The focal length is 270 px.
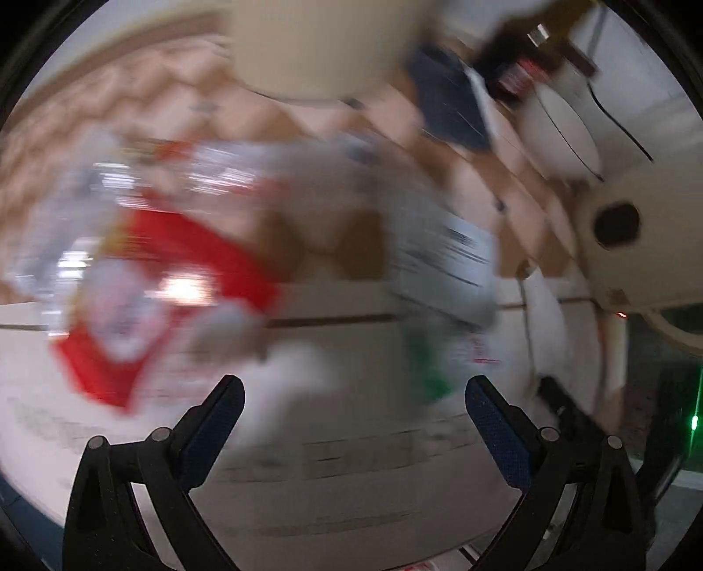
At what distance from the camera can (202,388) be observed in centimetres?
13.1

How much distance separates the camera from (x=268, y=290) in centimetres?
14.4

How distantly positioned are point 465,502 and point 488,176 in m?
0.273

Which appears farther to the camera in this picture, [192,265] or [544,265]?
[544,265]

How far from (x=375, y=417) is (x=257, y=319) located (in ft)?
0.296

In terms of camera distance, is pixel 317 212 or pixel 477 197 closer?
pixel 317 212

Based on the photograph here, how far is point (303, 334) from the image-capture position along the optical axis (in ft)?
0.480

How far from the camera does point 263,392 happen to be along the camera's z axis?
13.9 cm

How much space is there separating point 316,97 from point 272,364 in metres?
0.193

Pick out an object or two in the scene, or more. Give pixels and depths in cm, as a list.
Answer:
- red wrapper (175, 263): 13.2 cm

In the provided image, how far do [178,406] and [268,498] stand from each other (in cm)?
8.1

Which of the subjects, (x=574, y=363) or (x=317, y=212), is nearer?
(x=317, y=212)

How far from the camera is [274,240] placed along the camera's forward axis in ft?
0.485

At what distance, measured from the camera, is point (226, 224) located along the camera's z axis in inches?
5.60

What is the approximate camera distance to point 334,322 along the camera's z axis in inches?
5.94

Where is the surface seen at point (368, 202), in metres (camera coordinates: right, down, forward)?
(0.009, -0.060, 0.162)

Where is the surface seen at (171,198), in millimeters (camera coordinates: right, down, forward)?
(-118, -64, 135)

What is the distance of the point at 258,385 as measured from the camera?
13.8 cm
